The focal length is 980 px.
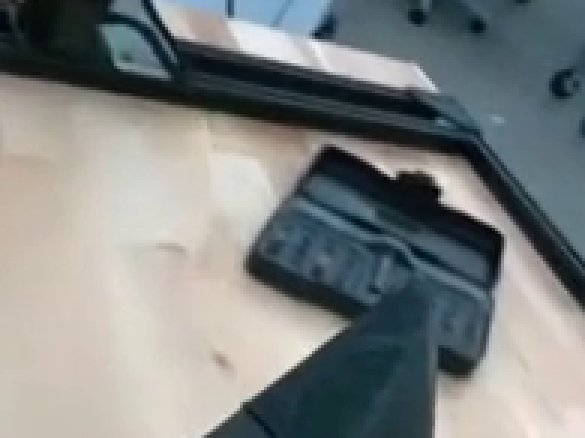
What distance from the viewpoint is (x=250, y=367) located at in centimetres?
54.0

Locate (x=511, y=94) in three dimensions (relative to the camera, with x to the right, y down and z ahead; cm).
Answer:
(78.6, -44.6, 339.2)

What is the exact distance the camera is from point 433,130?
85.3 cm

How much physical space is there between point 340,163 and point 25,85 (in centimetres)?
21.9

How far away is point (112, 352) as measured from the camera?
51.5 cm

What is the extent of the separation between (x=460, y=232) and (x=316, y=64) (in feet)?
0.849

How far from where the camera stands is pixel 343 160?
2.421 feet

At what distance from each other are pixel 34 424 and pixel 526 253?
0.436 meters

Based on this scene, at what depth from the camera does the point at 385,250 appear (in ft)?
2.137

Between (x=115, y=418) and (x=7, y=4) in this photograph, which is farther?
(x=7, y=4)

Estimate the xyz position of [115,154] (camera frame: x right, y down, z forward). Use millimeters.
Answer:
(-108, -43, 661)

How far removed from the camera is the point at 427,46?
11.346 ft

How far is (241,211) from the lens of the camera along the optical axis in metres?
0.664

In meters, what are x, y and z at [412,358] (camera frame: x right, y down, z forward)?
(0.011, 0.012, 0.088)

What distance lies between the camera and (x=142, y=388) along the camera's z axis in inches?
19.71

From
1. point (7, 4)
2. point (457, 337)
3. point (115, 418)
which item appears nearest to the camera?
point (115, 418)

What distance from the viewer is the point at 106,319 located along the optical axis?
0.532 m

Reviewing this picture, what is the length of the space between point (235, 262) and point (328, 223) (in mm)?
73

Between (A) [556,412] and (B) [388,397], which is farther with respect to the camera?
(A) [556,412]

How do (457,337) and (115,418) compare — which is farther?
(457,337)

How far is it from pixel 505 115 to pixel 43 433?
9.552 feet

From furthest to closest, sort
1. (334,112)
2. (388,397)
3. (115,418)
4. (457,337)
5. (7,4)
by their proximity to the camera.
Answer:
1. (334,112)
2. (7,4)
3. (457,337)
4. (115,418)
5. (388,397)

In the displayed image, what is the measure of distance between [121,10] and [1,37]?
0.275ft
